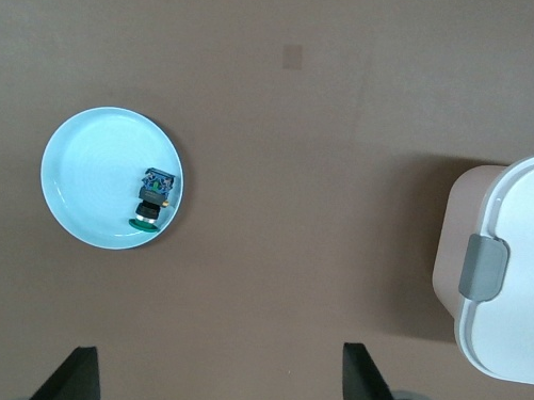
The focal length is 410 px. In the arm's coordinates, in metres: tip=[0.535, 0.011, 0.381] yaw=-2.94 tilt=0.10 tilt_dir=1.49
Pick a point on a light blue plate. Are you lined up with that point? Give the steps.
Light blue plate: pixel (98, 156)
Going straight down, the gripper lands at: (249, 189)
Gap right in the picture ≈ -0.196 m
Gap up in the picture ≈ 0.048 m
Picture right, in the arm's axes = (cos(yaw), sin(yaw)) = (cos(-2.94), sin(-2.94)) = (-0.980, -0.200)
Picture up, in the arm's axes = (-sin(yaw), cos(yaw)) = (0.200, -0.980)
Move = gap right × picture right + gap up × picture up = -0.196 × (-0.980, -0.200) + 0.048 × (0.200, -0.980) = (0.202, -0.008) m
Goal = tip + move = (0.535, 0.011) + (0.202, -0.008) = (0.737, 0.003) m
Length of the move = √(0.202² + (-0.008)²) = 0.202 m
Lined up (within 0.02 m)? 0.202 ≥ 0.02, so no
